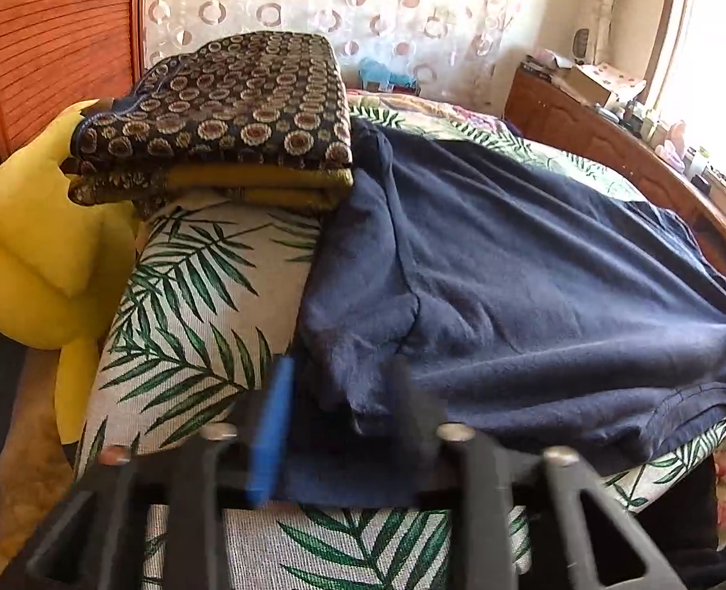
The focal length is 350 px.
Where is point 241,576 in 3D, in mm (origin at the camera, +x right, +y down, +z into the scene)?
(-40, 100, 90)

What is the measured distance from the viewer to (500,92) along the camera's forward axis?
1895 mm

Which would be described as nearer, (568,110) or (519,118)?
(568,110)

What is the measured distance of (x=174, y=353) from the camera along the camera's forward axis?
5.66 inches

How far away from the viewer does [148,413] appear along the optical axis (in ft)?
0.400

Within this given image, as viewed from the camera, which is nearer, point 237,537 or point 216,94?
point 237,537

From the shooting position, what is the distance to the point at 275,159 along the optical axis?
0.588 ft

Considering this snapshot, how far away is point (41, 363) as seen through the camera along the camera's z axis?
282 mm

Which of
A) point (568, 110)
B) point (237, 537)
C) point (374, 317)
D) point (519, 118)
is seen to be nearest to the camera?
point (237, 537)

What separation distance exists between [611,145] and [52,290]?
1919 mm

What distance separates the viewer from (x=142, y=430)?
0.382 ft

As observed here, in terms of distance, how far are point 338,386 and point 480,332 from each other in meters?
0.080

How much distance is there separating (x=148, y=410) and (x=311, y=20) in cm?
200.9

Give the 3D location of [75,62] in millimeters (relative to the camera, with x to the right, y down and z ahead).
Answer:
(-623, -511, 455)

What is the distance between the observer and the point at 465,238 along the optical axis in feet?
0.703

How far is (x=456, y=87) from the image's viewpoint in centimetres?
184.1

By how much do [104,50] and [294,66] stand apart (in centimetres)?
81.6
